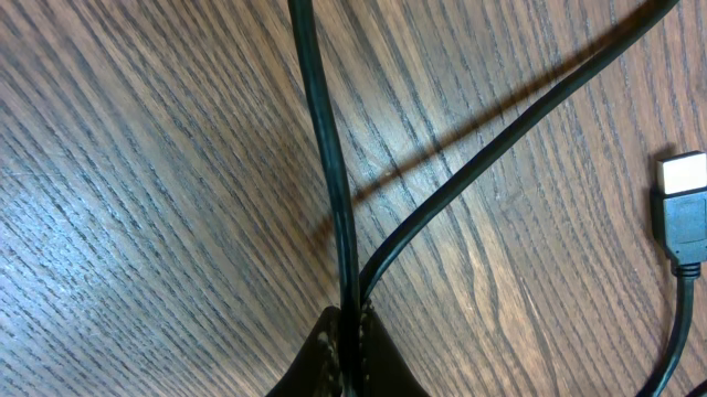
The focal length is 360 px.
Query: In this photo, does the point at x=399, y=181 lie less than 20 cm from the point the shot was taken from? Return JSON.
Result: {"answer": true}
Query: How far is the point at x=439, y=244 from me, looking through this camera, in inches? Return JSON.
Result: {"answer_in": 4.7}
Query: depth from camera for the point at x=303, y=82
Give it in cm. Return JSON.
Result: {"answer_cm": 9.5}
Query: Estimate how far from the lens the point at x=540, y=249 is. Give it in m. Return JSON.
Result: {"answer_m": 0.127}
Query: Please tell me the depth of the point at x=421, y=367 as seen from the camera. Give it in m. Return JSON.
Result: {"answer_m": 0.132}
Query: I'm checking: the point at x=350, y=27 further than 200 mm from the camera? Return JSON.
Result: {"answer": false}
